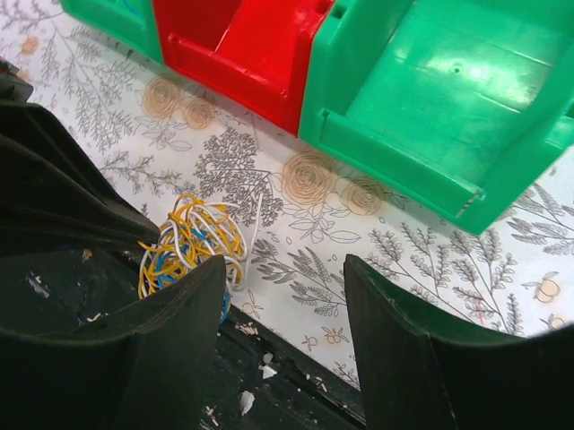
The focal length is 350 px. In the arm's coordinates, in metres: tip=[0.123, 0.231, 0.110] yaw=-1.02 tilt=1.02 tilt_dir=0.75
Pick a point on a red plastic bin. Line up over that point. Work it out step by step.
Red plastic bin: pixel (246, 48)
Where the gripper would land: (329, 262)
Gap right in the image: about -0.062 m
Gap up in the image: about 0.163 m
Image right, in the arm's axes = (cos(yaw), sin(yaw)) = (cos(-1.02), sin(-1.02)) = (0.523, -0.852)
Image up, in the arm's axes = (-sin(yaw), cos(yaw)) = (0.852, 0.523)
Move = gap right * image right + gap up * image up = -0.062 * (0.523, -0.852) + 0.163 * (0.852, 0.523) = (0.106, 0.138) m
Target = tip + move = (0.123, 0.231) + (0.106, 0.138) = (0.229, 0.369) m
Length of the move = sqrt(0.106^2 + 0.138^2) = 0.174 m
Lined up to begin with (within 0.02 m)? 0.174 >= 0.02, so no
